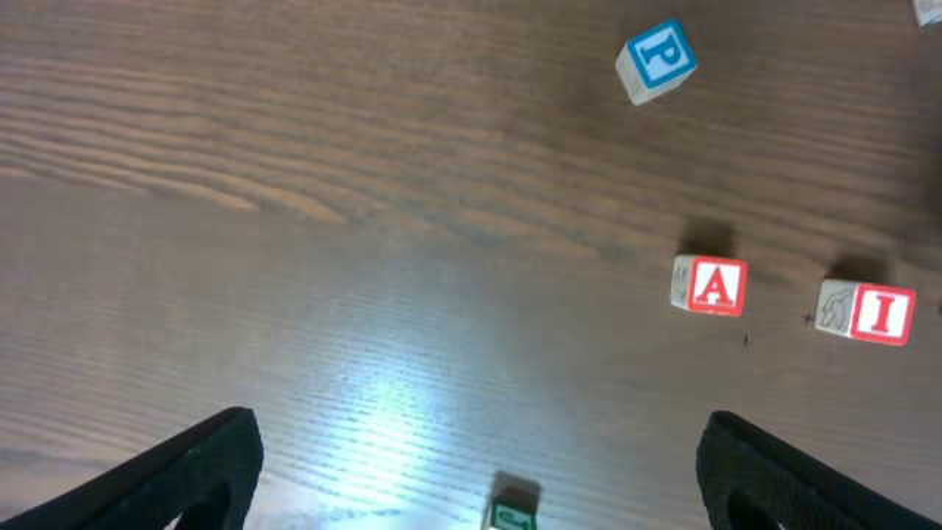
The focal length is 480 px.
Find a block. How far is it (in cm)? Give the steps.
Position in the image: (864, 309)
Endpoints: (860, 338), (869, 285)
Span in the image = √((869 - 860)² + (338 - 285)²) = 54 px
Physical span ≈ 2.9 cm
Depth = focal length · physical span / span in the image = 480 · 2.9 / 54 = 25.8 cm
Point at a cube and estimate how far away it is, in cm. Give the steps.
Position in the image: (708, 284)
Endpoints: (705, 313), (712, 256)
Span in the image = √((712 - 705)² + (313 - 256)²) = 57 px
Physical span ≈ 3.1 cm
Depth = focal length · physical span / span in the image = 480 · 3.1 / 57 = 26.1 cm
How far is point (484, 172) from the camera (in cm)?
29.7
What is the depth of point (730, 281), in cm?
25.8
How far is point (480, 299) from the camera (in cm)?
30.0
